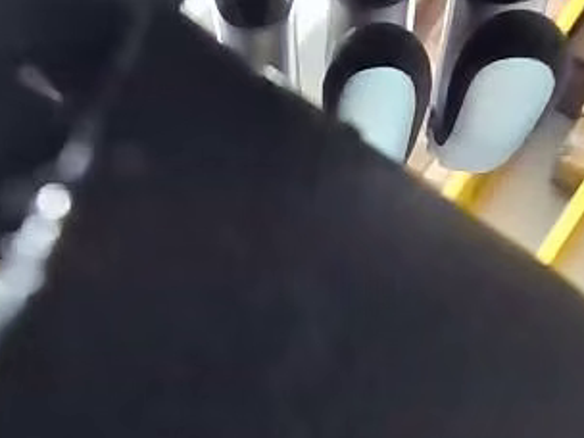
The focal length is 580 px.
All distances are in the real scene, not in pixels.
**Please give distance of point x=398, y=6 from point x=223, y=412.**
9.0 cm.

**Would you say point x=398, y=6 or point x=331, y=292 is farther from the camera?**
Point x=398, y=6.

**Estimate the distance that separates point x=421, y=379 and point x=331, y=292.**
1.4 cm.

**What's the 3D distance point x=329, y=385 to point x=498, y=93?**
8.2 cm.

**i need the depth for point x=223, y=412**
5.9 cm.

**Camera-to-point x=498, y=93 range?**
12.2 cm.

